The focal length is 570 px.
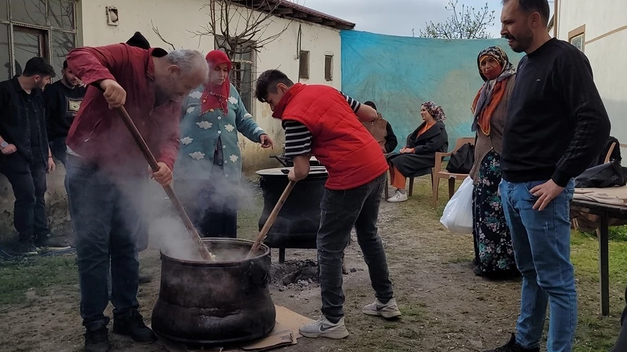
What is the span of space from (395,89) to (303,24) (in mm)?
2627

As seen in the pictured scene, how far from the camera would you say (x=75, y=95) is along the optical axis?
6.45 metres

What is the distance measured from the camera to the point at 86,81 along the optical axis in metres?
3.00

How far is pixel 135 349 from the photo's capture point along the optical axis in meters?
3.55

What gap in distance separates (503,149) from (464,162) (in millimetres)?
5481

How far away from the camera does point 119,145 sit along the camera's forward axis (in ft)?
11.2

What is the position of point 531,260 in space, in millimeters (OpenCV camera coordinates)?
(1159, 448, 2988)

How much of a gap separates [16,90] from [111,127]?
307cm

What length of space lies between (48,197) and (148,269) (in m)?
2.06

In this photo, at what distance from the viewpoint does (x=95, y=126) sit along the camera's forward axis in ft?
10.7

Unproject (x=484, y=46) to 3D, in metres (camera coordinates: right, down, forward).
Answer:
(4.01, -3.03, 13.23)

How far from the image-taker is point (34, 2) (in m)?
6.46

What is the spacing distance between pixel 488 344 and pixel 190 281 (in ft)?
6.39

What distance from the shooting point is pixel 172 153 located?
3.72 m

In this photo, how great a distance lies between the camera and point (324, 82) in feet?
44.8

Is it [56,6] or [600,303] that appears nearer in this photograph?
[600,303]

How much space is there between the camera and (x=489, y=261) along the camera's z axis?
5.00 meters

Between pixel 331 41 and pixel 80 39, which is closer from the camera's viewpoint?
pixel 80 39

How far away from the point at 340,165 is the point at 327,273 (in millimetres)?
728

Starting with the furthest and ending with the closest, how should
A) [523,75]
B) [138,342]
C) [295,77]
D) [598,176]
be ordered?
[295,77]
[598,176]
[138,342]
[523,75]

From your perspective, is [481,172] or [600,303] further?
[481,172]

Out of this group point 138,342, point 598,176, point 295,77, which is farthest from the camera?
point 295,77

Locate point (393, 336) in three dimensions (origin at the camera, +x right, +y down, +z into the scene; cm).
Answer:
(54, 107, 377)
